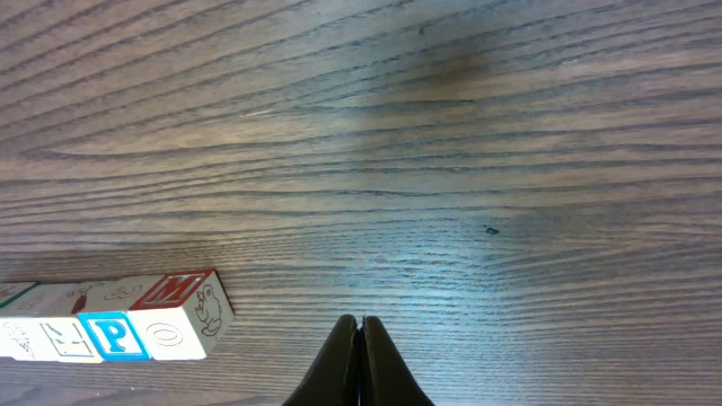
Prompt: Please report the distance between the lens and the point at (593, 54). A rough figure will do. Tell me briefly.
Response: Depth: 5 inches.

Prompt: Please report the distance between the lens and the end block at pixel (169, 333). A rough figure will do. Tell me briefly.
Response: Depth: 7 inches.

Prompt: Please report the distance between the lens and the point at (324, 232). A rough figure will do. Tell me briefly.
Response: Depth: 7 inches.

